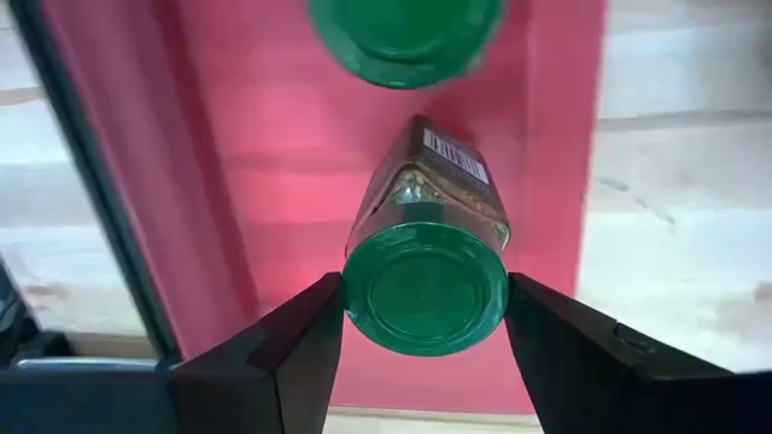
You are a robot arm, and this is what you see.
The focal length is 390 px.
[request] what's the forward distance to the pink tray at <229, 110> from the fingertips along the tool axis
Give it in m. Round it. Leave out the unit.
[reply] 0.12
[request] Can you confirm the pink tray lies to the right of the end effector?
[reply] Nope.
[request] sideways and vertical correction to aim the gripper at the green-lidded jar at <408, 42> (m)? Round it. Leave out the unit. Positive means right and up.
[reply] (-0.01, 0.06)
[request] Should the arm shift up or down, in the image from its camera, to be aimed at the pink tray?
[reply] up
